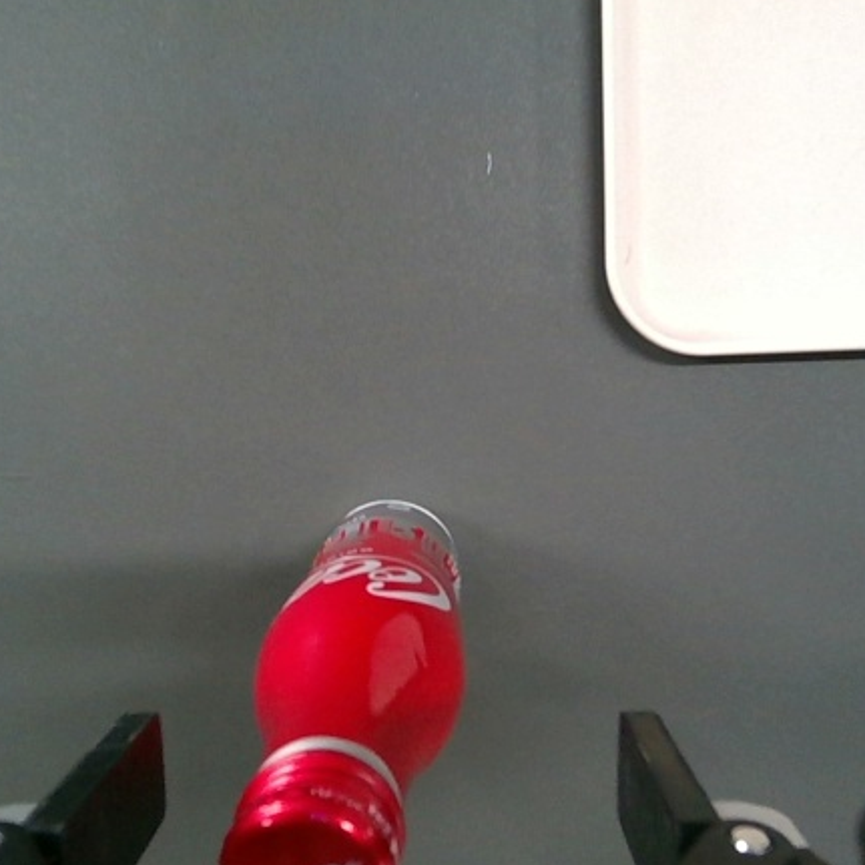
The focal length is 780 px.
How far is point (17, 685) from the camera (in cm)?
30.2
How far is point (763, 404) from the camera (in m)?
0.289
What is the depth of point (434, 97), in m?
0.277
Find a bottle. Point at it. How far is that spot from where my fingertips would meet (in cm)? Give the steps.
Where the fingertips would meet: pixel (382, 726), depth: about 15.5 cm
Bottle: pixel (362, 671), depth: about 15.6 cm
Forward = object depth - fingertip depth = 15.6 - 15.5 = 0.1 cm
Right of the fingertips: about -0.4 cm
Down from the fingertips: about -1.1 cm
Distance = sqrt(forward^2 + right^2 + down^2) = sqrt(0.1^2 + (-0.4)^2 + (-1.1)^2) = 1.2 cm
